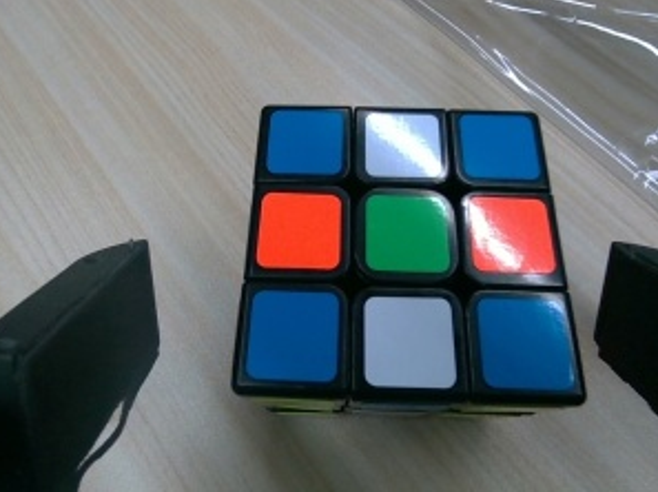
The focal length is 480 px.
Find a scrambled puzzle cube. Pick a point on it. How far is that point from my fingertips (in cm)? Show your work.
Where the fingertips would meet: pixel (371, 253), depth ≈ 11.2 cm
Scrambled puzzle cube: pixel (408, 311), depth ≈ 8.0 cm
Ahead = object depth - fingertip depth = 8.0 - 11.2 = -3.2 cm
Right of the fingertips ≈ 0.4 cm
Down from the fingertips ≈ 0.8 cm
Distance = √(ahead² + right² + down²) = √((-3.2)² + 0.4² + 0.8²) = 3.3 cm
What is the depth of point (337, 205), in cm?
8.8
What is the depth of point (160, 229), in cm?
14.7
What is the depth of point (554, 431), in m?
0.124
